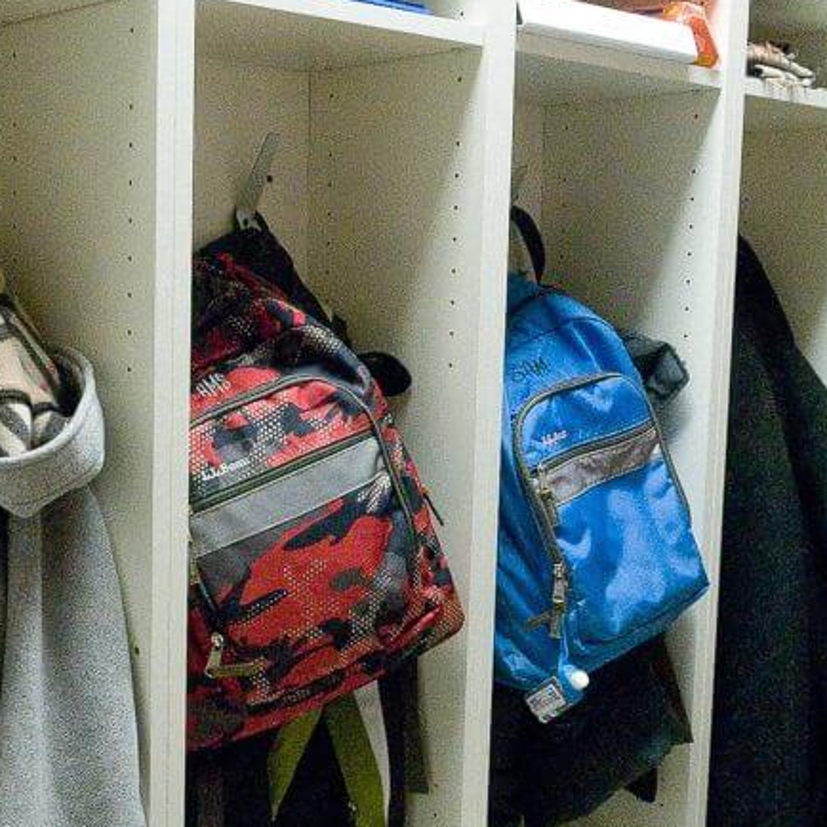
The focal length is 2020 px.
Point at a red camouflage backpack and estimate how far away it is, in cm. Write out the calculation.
Position in the image: (294, 517)
Endpoints: (265, 282), (315, 707)
Apparent span = √((315 - 265)² + (707 - 282)²) = 428 px
True span ≈ 38.7 cm
Depth = focal length · true span / apparent span = 2020 · 38.7 / 428 = 182.6 cm
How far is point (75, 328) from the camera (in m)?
1.829
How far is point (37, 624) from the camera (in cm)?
170.5
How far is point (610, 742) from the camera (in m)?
2.189
